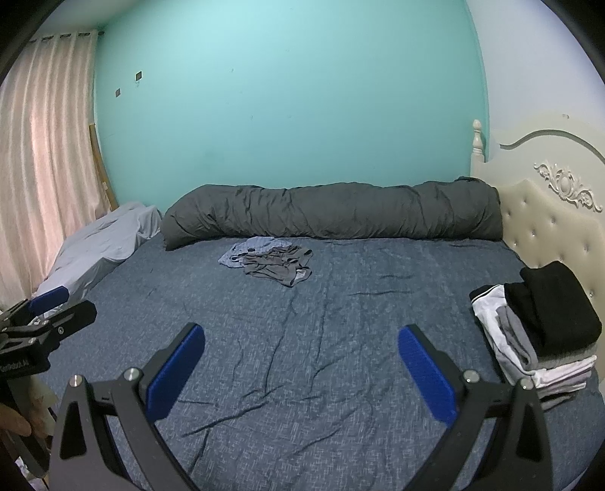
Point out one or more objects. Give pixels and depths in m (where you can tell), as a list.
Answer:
- crumpled clothes [270,262]: 0.897 m
- duvet [333,211]: 1.029 m
- bare sheet [303,358]: 0.534 m
- headboard [547,226]
- pink curtain [45,151]

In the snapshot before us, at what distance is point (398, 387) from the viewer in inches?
17.05

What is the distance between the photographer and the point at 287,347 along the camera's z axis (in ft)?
1.87

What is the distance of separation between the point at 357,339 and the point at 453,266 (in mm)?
515

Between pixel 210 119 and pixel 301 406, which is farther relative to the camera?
pixel 210 119

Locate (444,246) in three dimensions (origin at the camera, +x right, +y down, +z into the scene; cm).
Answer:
(62.0, -5.8, 87.9)

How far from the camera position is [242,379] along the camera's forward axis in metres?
0.49

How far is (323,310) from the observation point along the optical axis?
67.4 centimetres

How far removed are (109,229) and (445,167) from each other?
7.018 feet

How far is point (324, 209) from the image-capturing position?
3.421 feet

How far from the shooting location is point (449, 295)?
64.7 cm

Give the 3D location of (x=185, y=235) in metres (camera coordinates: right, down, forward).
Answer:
(-0.590, -0.124, 1.068)

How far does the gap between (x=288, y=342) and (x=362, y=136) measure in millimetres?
1092

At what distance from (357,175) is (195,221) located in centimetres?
90.4

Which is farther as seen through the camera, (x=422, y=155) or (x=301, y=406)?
(x=422, y=155)

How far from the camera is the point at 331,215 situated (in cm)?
102.4

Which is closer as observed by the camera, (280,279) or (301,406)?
(301,406)

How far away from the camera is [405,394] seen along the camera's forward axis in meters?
0.41
